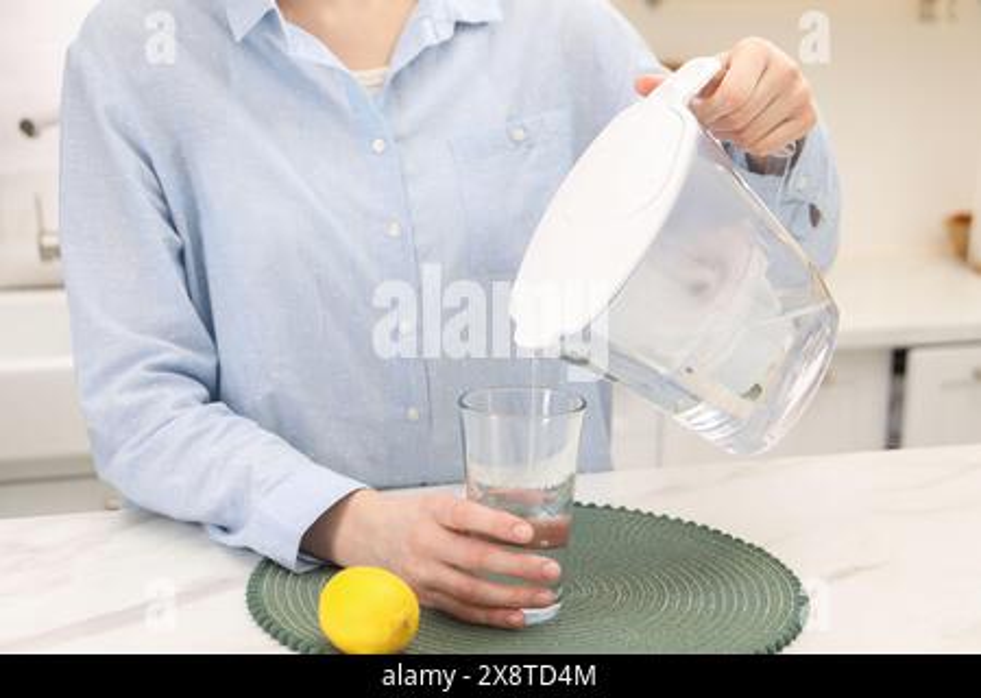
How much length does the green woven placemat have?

0.39 m

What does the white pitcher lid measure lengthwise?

0.23 m

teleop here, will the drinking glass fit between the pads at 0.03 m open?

No

